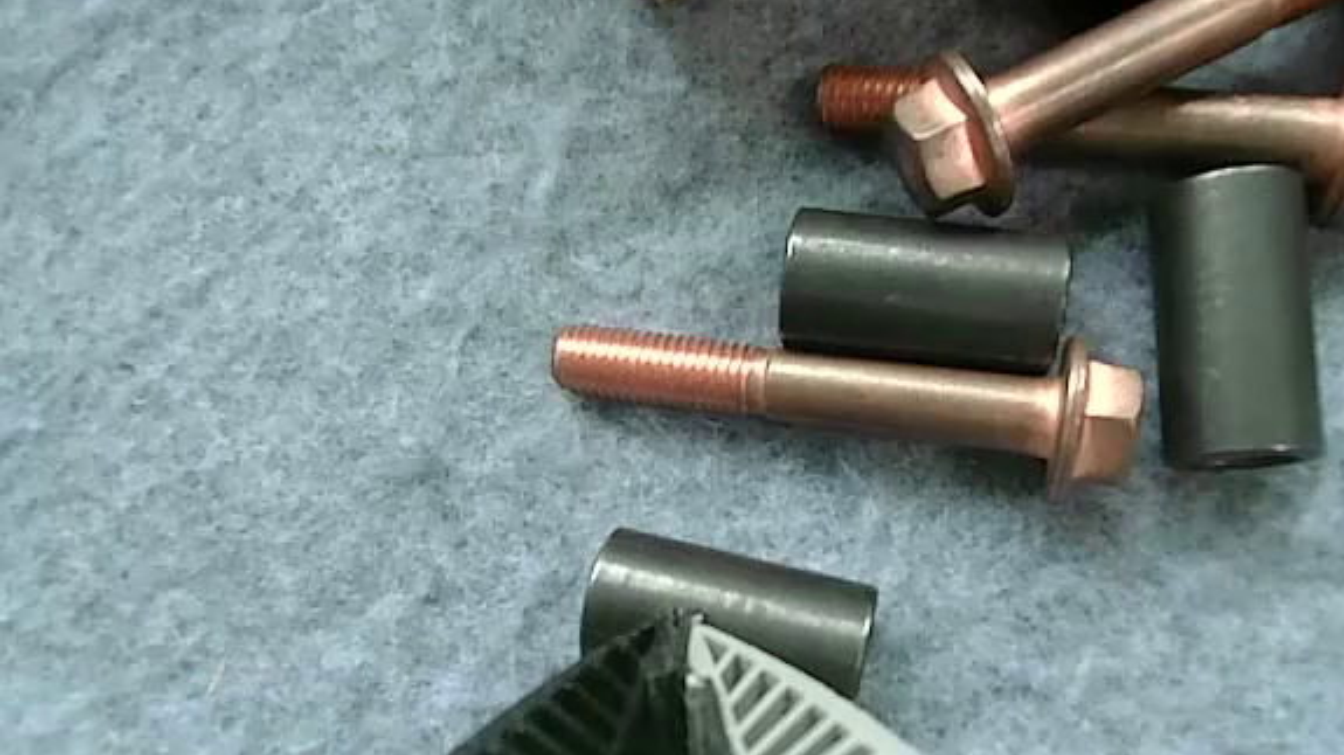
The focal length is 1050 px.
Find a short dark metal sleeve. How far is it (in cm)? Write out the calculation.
Position in the image: (1239, 372)
Edge pixels: (1222, 168), (1246, 466)
Apparent size = √((1246 - 1222)² + (466 - 168)²) = 299 px
Real size ≈ 3.5 cm
Depth = focal length × real size / apparent size = 1050 × 3.5 / 299 = 12.3 cm
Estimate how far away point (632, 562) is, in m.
0.127
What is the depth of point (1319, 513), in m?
0.134
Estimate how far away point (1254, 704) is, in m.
0.132
